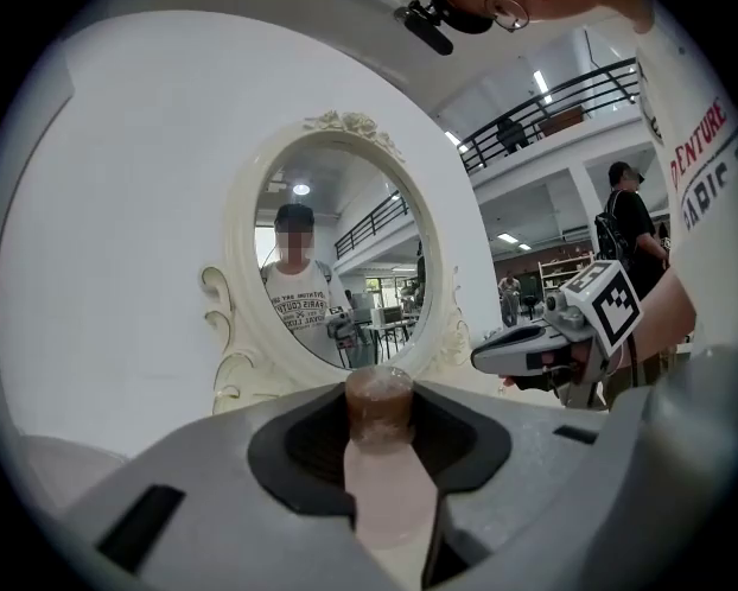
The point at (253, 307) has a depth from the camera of 9.3in.
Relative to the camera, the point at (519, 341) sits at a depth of 6.3in.
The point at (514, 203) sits 96.3in from the camera.
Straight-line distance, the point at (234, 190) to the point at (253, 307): 8.0in.
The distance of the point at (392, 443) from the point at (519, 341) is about 6.8in.
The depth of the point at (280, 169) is 11.7in.
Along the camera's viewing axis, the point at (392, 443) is 3.5in out.
